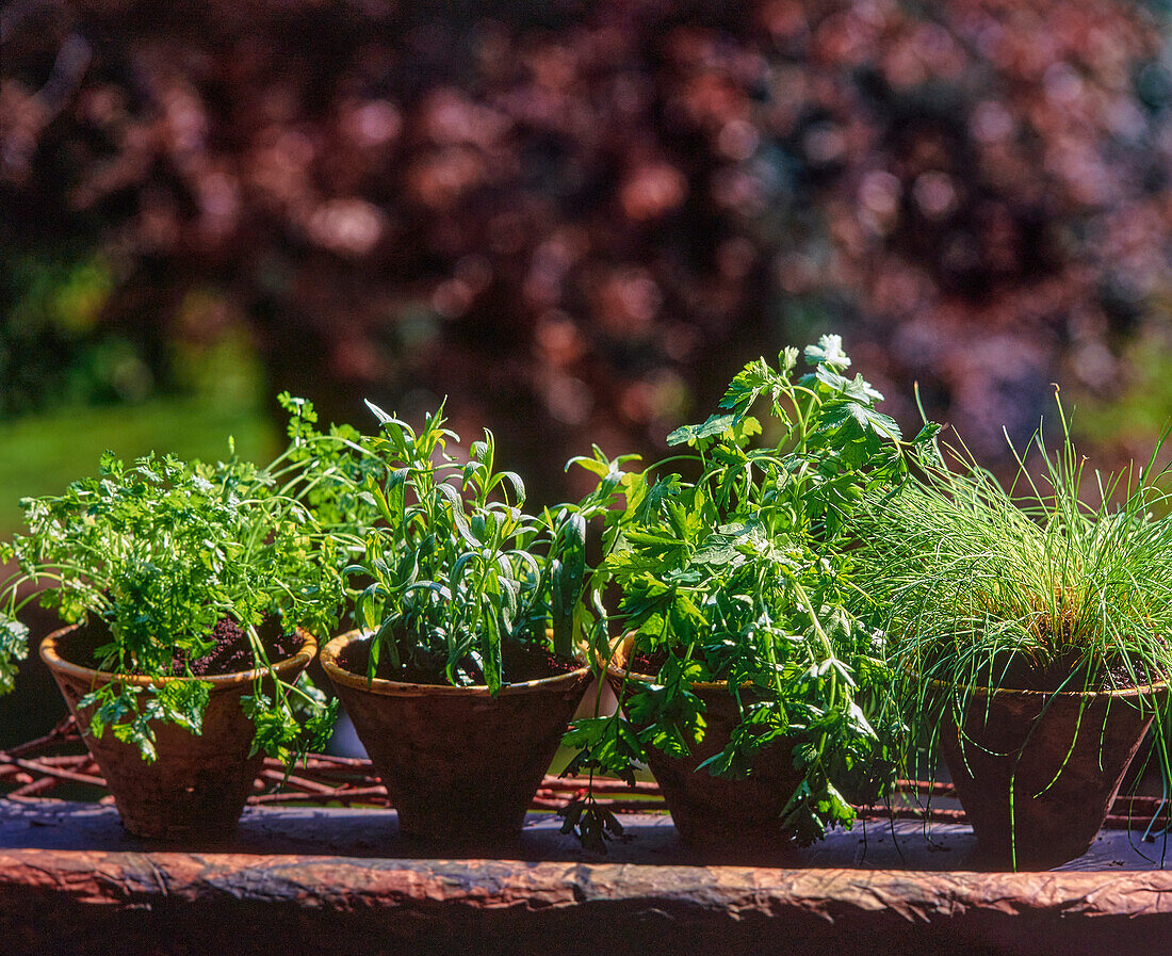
est. distance point <916, 635> to the terracotta pot at pixel <184, 757>:
380 millimetres
Euclidean the pot of flat-leaf parsley at pixel <751, 614>–the clay pot rim at pixel <148, 680>:
304 millimetres
the pot of flat-leaf parsley at pixel <751, 614> depth value:
759 millimetres
real distance point <684, 723> to point <912, 648>:
117 millimetres
